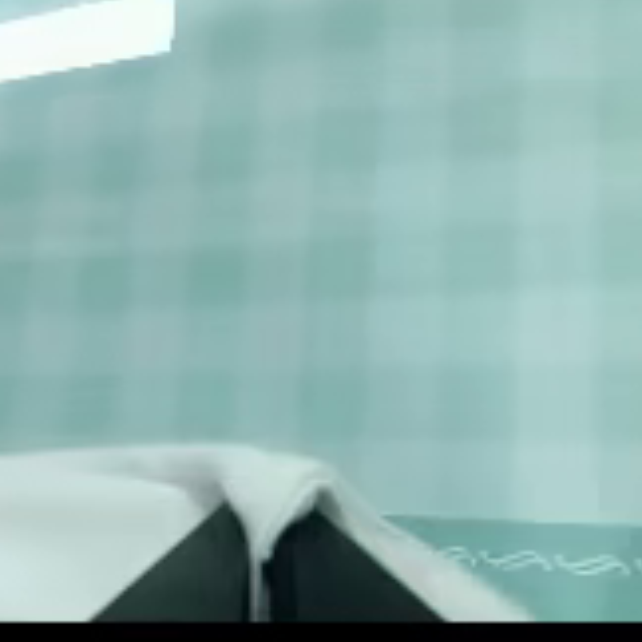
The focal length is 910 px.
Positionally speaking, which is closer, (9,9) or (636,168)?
(636,168)

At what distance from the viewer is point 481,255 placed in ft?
1.56

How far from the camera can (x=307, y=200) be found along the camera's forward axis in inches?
20.44

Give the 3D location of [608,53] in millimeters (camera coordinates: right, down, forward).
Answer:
(147, -138, 484)

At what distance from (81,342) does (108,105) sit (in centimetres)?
15.8

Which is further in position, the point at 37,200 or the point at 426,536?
the point at 37,200

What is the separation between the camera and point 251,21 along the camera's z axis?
0.56 metres

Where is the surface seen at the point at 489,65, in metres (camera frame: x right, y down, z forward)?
(0.091, -0.139, 0.505)

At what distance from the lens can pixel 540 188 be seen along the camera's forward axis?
47.6 centimetres

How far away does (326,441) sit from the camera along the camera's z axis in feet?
1.57

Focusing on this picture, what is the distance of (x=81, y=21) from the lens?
1.997ft

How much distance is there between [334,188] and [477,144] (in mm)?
81

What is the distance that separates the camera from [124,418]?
52.8cm

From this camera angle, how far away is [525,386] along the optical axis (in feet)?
1.48

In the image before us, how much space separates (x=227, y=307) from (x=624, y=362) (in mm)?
213

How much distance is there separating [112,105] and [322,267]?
19.2 centimetres

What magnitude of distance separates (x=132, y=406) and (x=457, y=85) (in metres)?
0.26

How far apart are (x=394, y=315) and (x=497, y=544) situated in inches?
5.03

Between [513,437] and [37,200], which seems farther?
[37,200]

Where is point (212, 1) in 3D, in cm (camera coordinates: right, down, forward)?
(-6.9, -20.2, 57.8)

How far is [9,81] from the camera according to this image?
0.62 meters
